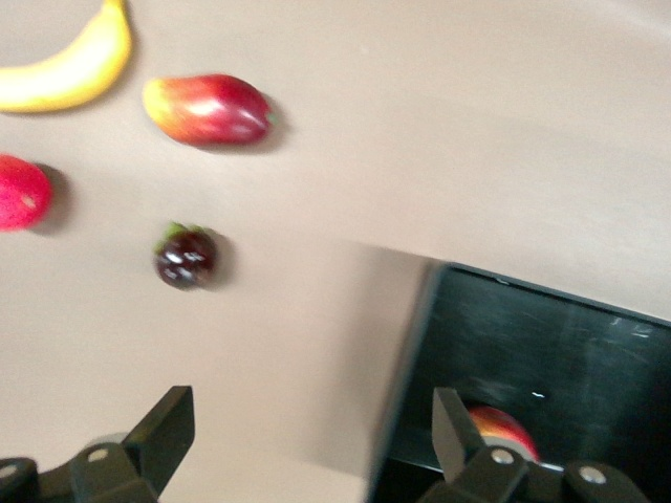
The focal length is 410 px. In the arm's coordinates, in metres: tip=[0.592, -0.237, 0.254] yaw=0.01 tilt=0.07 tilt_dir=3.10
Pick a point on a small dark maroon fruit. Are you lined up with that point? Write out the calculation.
Small dark maroon fruit: pixel (186, 257)
Where the gripper would land: (346, 294)
Gap right in the picture: about -0.147 m
Gap up in the picture: about 0.046 m
Picture right, in the arm's axes = (cos(yaw), sin(yaw)) = (cos(0.01), sin(0.01)) = (1.000, 0.010)
Picture up, in the arm's axes = (-sin(yaw), cos(yaw)) = (-0.010, 1.000)
Move = gap right * picture right + gap up * picture up = -0.147 * (1.000, 0.010) + 0.046 * (-0.010, 1.000) = (-0.147, 0.045) m
Goal = tip + move = (0.592, -0.237) + (-0.147, 0.045) = (0.445, -0.192) m
Length of the move = sqrt((-0.147)^2 + 0.045^2) = 0.154 m
Lined up (within 0.02 m)? 0.154 >= 0.02, so no
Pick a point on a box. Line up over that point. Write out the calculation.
Box: pixel (567, 346)
Where the gripper would land: (346, 294)
Gap right in the picture: about 0.224 m
Gap up in the picture: about -0.056 m
Picture right, in the arm's axes = (cos(yaw), sin(yaw)) = (cos(0.01), sin(0.01)) = (1.000, 0.010)
Picture up, in the arm's axes = (-sin(yaw), cos(yaw)) = (-0.010, 1.000)
Move = gap right * picture right + gap up * picture up = 0.224 * (1.000, 0.010) + (-0.056) * (-0.010, 1.000) = (0.225, -0.054) m
Goal = tip + move = (0.592, -0.237) + (0.225, -0.054) = (0.817, -0.291) m
Length of the move = sqrt(0.225^2 + (-0.054)^2) = 0.231 m
Already lined up (within 0.02 m)? 0.231 >= 0.02, so no
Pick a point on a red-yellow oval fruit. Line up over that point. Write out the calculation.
Red-yellow oval fruit: pixel (208, 107)
Where the gripper would land: (346, 294)
Gap right in the picture: about -0.114 m
Gap up in the picture: about 0.178 m
Picture right, in the arm's axes = (cos(yaw), sin(yaw)) = (cos(0.01), sin(0.01)) = (1.000, 0.010)
Picture up, in the arm's axes = (-sin(yaw), cos(yaw)) = (-0.010, 1.000)
Move = gap right * picture right + gap up * picture up = -0.114 * (1.000, 0.010) + 0.178 * (-0.010, 1.000) = (-0.116, 0.177) m
Goal = tip + move = (0.592, -0.237) + (-0.116, 0.177) = (0.476, -0.060) m
Length of the move = sqrt((-0.116)^2 + 0.177^2) = 0.212 m
Already lined up (within 0.02 m)? 0.212 >= 0.02, so no
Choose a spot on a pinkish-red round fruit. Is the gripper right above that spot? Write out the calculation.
Pinkish-red round fruit: pixel (20, 193)
Where the gripper would land: (346, 294)
Gap right in the picture: about -0.306 m
Gap up in the picture: about 0.111 m
Picture right, in the arm's axes = (cos(yaw), sin(yaw)) = (cos(0.01), sin(0.01)) = (1.000, 0.010)
Picture up, in the arm's axes = (-sin(yaw), cos(yaw)) = (-0.010, 1.000)
Move = gap right * picture right + gap up * picture up = -0.306 * (1.000, 0.010) + 0.111 * (-0.010, 1.000) = (-0.307, 0.108) m
Goal = tip + move = (0.592, -0.237) + (-0.307, 0.108) = (0.285, -0.129) m
Length of the move = sqrt((-0.307)^2 + 0.108^2) = 0.325 m
Lined up (within 0.02 m)? 0.325 >= 0.02, so no
